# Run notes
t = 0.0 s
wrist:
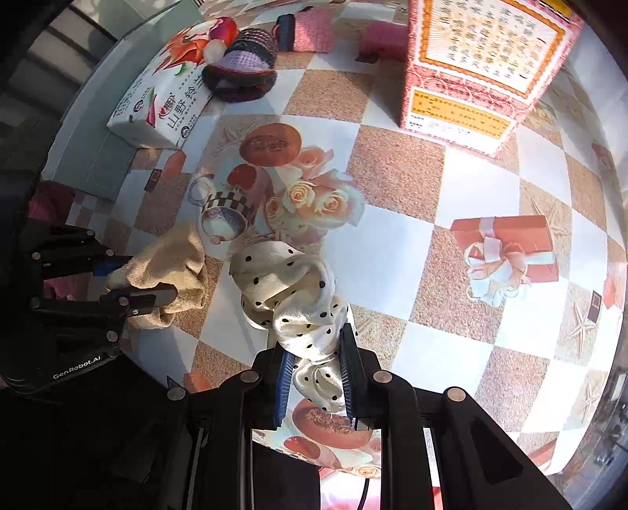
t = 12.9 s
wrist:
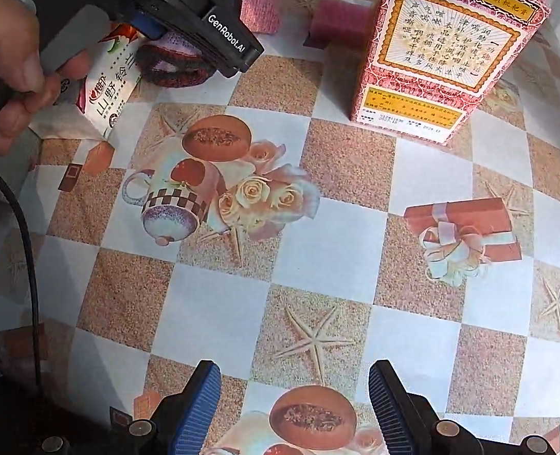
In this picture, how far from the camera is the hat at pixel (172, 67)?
8.9in
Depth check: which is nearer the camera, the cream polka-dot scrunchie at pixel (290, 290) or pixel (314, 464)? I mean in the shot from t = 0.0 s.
the cream polka-dot scrunchie at pixel (290, 290)
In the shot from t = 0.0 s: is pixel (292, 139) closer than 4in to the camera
no
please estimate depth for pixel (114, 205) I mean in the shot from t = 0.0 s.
9.0in
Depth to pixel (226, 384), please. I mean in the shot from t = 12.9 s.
6.9in
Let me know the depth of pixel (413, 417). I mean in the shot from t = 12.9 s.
2.8in
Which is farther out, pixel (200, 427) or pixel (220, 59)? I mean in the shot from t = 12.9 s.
pixel (220, 59)
